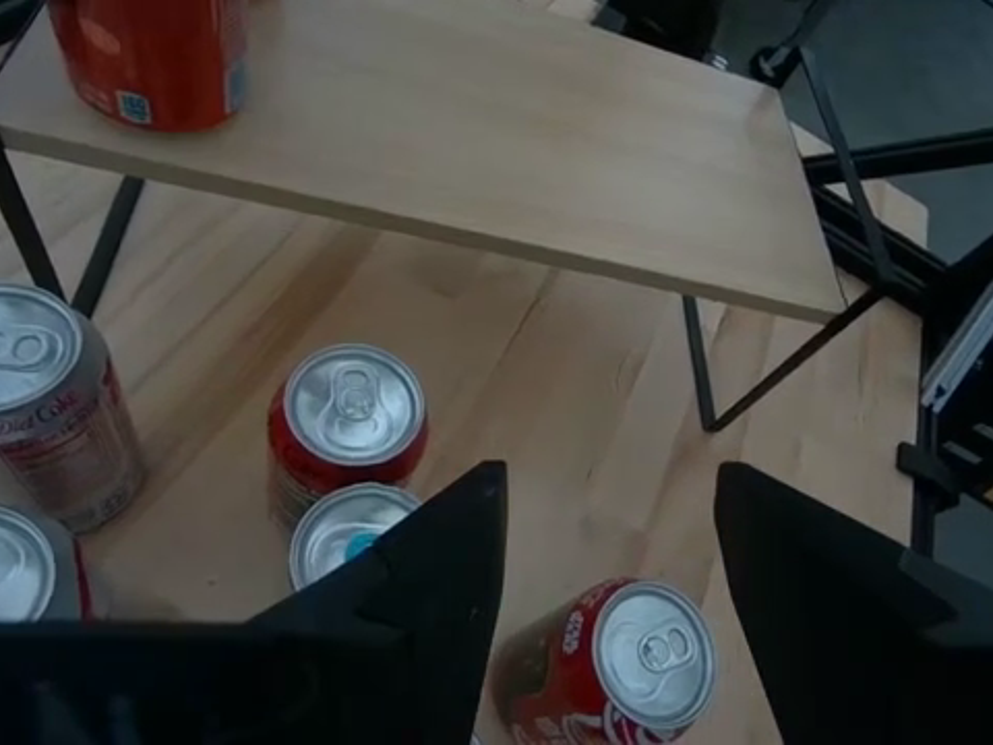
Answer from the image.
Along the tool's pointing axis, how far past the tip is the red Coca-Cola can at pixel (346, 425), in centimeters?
That'd be 14.2cm.
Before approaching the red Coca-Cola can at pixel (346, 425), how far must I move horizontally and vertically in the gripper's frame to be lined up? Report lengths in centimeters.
The in-plane displacement from the gripper axis to the red Coca-Cola can at pixel (346, 425) amounts to 9.2cm left and 5.1cm down.
